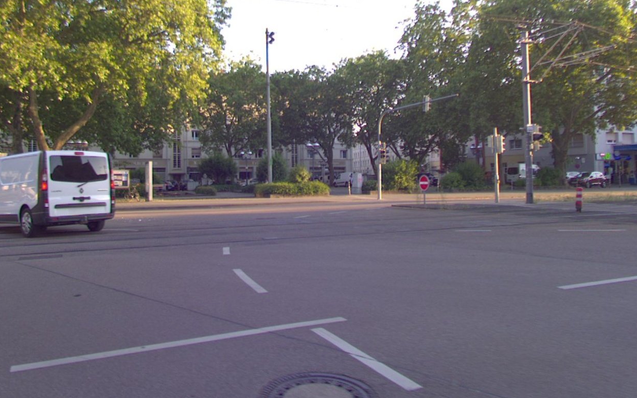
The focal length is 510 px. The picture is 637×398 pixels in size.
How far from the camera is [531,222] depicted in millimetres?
14463

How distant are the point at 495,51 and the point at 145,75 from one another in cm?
3304

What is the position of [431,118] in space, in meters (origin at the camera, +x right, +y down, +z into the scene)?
(12.78, -8.98, 59.15)

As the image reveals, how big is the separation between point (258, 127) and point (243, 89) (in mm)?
5613

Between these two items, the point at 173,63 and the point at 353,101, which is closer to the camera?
the point at 173,63

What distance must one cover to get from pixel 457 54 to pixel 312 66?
2239 cm

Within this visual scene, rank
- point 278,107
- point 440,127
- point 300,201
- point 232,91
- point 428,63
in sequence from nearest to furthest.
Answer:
point 300,201, point 440,127, point 232,91, point 428,63, point 278,107

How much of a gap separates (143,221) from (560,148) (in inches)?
1833

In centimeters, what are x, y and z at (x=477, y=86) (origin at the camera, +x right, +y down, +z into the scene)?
(1464, -1011, 4810)

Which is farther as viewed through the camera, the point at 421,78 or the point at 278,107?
the point at 278,107

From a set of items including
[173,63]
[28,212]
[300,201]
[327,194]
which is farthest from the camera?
[327,194]

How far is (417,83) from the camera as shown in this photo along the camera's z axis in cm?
6061

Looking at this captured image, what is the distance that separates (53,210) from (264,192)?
2473 cm

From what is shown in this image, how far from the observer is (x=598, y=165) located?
67293 millimetres

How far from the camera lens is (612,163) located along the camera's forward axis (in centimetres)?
6850

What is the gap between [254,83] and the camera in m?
59.6

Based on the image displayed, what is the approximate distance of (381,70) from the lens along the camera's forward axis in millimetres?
65922

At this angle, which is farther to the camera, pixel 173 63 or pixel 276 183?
pixel 276 183

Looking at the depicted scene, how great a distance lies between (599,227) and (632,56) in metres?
41.3

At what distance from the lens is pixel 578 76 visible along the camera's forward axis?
43976 mm

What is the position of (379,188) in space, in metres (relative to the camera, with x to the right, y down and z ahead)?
(4.52, -0.83, 39.07)

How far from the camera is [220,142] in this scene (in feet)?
200

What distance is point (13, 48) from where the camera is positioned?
23975 mm
